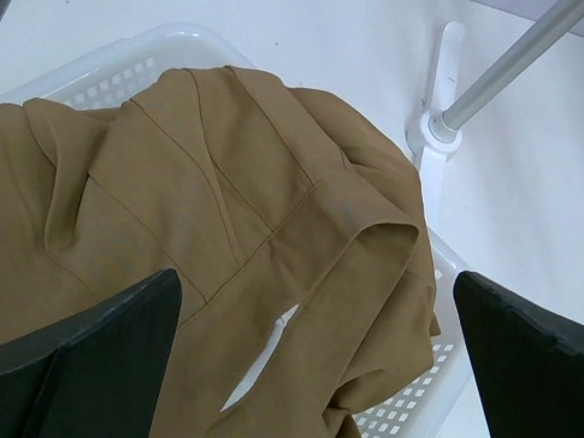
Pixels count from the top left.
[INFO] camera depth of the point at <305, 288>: 28cm
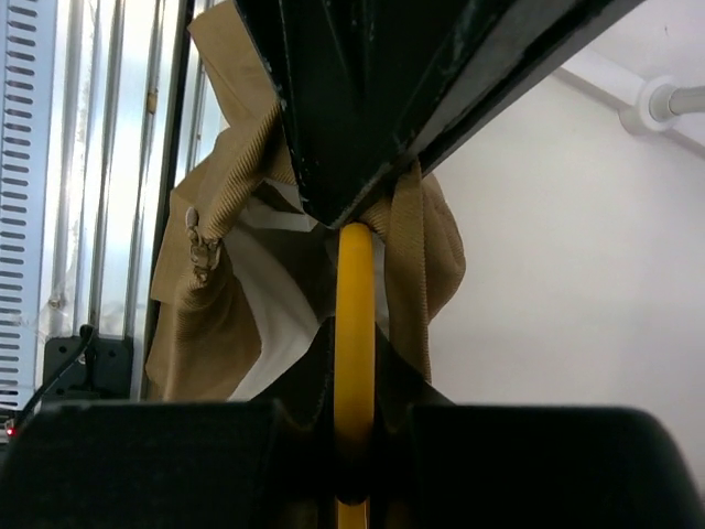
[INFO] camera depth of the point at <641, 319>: 52cm
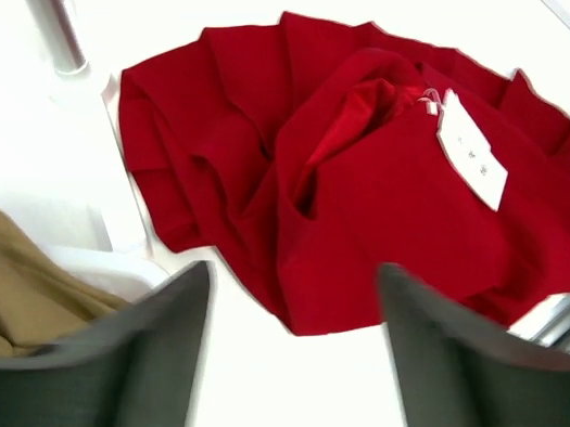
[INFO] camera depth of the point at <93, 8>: 44cm
